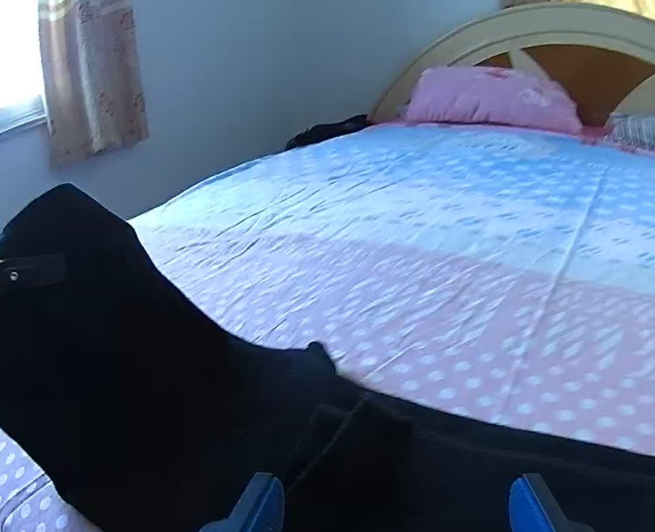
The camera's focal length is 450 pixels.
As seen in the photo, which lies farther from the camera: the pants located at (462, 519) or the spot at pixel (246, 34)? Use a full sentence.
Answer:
Comparing the pants located at (462, 519) with the spot at pixel (246, 34), the object at greater depth is the spot at pixel (246, 34).
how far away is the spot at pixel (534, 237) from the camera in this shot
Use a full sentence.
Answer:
The range from the camera to the spot at pixel (534, 237) is 18.5 inches.
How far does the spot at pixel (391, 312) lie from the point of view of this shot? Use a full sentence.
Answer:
In this image, the depth of the spot at pixel (391, 312) is roughly 14.0 inches.
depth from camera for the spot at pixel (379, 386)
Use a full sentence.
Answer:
The distance from the camera to the spot at pixel (379, 386) is 10.7 inches.
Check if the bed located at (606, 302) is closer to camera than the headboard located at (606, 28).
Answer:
yes
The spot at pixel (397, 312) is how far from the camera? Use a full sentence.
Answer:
The spot at pixel (397, 312) has a depth from the camera of 13.9 inches.
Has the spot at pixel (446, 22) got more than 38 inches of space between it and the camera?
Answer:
yes
